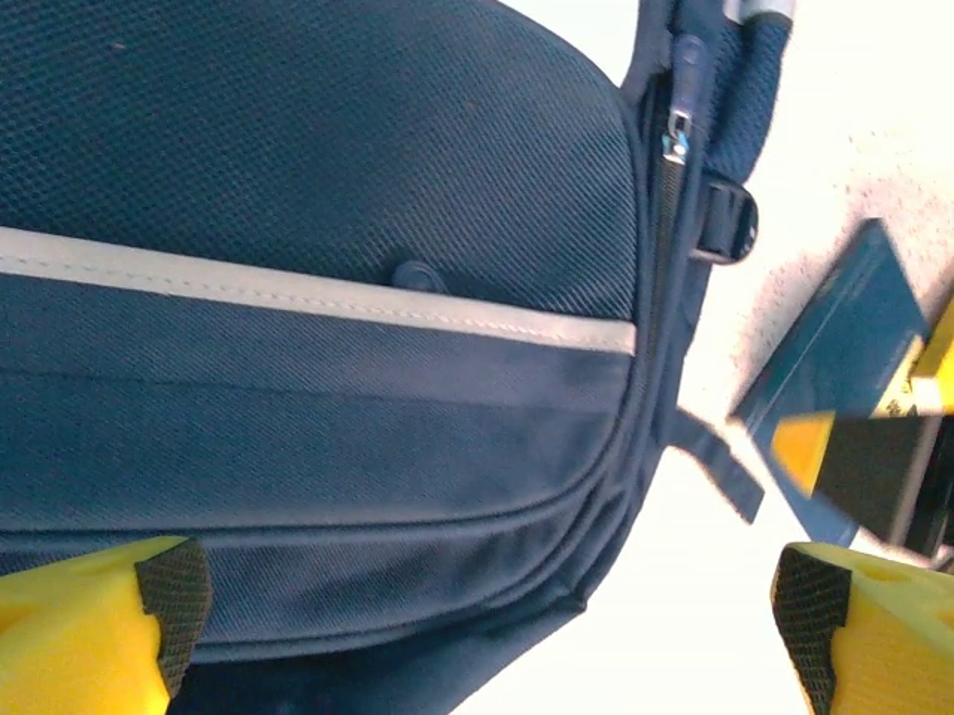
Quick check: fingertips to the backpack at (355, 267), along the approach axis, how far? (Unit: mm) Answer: 71 mm
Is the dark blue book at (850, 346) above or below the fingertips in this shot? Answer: above
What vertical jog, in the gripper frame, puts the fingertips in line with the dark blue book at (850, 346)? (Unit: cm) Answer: 8.0 cm down
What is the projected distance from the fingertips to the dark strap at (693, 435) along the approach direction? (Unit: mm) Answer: 176 mm
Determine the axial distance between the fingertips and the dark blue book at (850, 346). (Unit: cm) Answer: 25.0 cm
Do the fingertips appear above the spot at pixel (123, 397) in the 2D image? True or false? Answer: false
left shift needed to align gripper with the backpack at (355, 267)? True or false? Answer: true
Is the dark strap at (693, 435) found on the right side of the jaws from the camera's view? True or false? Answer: true
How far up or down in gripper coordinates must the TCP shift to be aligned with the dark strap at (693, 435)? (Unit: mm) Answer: 95 mm down
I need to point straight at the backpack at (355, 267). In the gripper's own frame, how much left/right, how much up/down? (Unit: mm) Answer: 33 mm left, then 27 mm up
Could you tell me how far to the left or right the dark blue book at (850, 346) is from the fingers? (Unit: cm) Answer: 22.1 cm right
